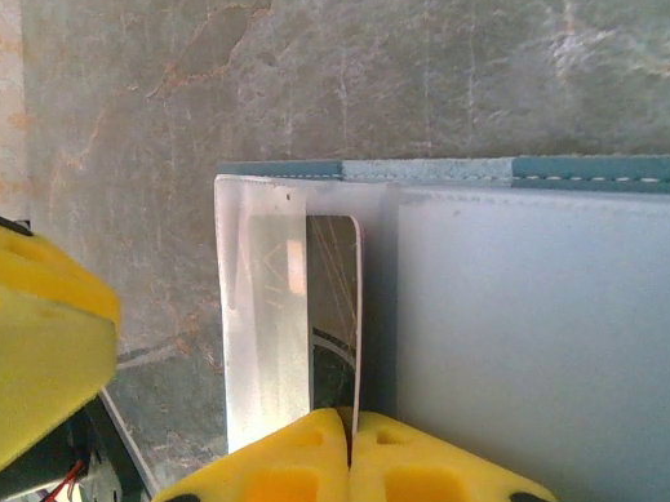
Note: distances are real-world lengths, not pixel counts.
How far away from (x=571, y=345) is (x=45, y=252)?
131 millimetres

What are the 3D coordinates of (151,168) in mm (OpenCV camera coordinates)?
(-74, -34, 207)

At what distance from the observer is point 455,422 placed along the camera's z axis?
0.09 metres

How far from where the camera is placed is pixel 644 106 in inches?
2.48

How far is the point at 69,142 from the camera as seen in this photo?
320mm

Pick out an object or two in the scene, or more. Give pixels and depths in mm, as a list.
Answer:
- card (336, 305): 95 mm
- holder (580, 170): 70 mm

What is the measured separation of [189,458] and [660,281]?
0.639 feet

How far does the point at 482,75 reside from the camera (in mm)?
82

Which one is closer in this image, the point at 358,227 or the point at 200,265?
the point at 358,227

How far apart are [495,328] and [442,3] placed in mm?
56

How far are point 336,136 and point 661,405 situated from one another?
80 millimetres

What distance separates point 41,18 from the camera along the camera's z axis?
352 millimetres

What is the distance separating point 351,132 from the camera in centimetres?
10.8

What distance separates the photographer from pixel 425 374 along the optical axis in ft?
0.29

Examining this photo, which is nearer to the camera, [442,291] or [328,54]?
[442,291]

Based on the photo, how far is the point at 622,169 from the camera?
6.5 cm

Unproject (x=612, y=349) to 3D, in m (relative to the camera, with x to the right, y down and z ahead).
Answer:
(0.036, 0.013, 0.064)
